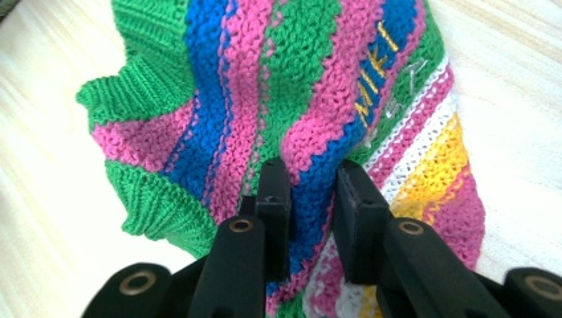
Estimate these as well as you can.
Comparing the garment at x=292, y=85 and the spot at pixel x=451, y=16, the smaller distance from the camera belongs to the garment at x=292, y=85.
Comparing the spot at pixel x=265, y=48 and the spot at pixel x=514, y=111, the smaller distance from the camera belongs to the spot at pixel x=265, y=48.
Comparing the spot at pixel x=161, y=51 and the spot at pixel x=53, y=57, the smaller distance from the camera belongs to the spot at pixel x=161, y=51.
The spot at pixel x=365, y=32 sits 8.2 cm from the camera.
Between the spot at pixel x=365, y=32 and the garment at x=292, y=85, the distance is 2.6 cm.
